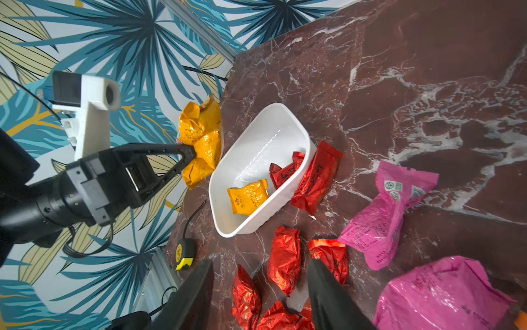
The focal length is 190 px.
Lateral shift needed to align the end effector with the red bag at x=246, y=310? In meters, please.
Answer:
From here, 0.023 m left.
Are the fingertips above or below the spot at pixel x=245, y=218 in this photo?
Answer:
The fingertips appear below the spot at pixel x=245, y=218 in the photo.
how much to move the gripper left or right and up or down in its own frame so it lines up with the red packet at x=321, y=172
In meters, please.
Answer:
Move 0.097 m right and 0.056 m down.
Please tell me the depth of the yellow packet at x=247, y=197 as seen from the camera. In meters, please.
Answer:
Approximately 0.365 m.
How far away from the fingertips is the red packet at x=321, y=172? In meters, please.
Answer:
Approximately 0.223 m.
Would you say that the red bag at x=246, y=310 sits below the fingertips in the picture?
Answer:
Yes.
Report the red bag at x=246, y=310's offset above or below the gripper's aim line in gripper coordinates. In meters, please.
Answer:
You'd move 0.263 m down.
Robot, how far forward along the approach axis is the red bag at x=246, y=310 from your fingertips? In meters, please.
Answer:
Close to 0.115 m.
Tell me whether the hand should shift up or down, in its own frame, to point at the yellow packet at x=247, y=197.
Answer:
Move down.
